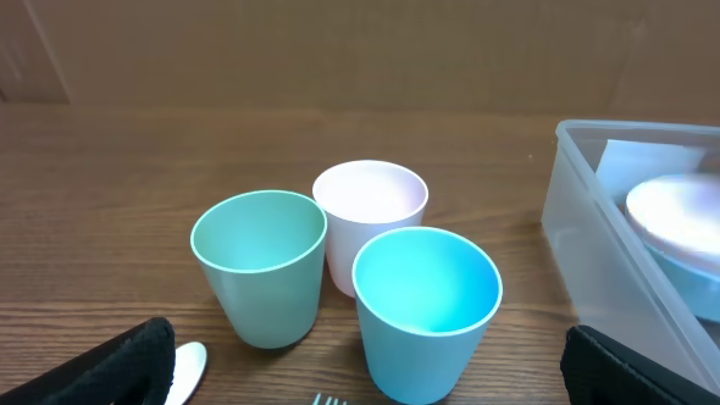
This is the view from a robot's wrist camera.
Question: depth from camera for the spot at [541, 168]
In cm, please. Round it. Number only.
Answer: 46

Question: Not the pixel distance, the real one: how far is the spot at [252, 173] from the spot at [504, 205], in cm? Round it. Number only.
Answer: 27

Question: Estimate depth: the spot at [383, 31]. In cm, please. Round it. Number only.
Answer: 52

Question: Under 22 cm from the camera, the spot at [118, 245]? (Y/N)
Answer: N

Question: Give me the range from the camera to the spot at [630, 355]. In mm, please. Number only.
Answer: 74

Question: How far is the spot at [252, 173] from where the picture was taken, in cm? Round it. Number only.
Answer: 44

